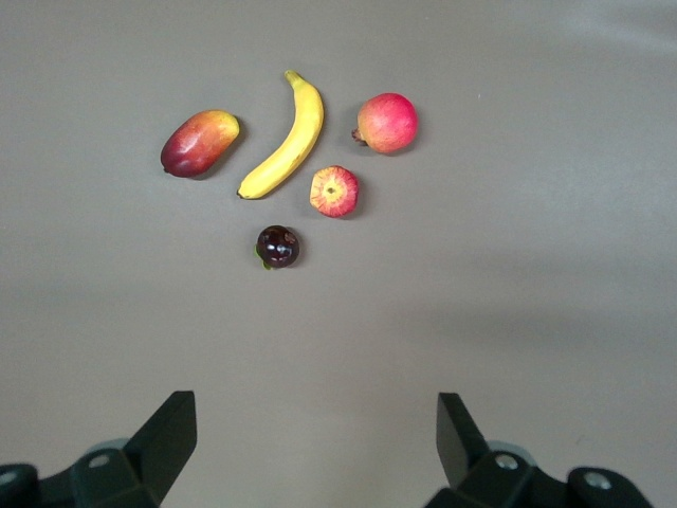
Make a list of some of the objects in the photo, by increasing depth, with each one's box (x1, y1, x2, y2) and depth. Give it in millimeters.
1. red apple: [310, 165, 359, 218]; 537 mm
2. yellow banana: [238, 70, 324, 199]; 555 mm
3. red mango: [161, 110, 239, 178]; 558 mm

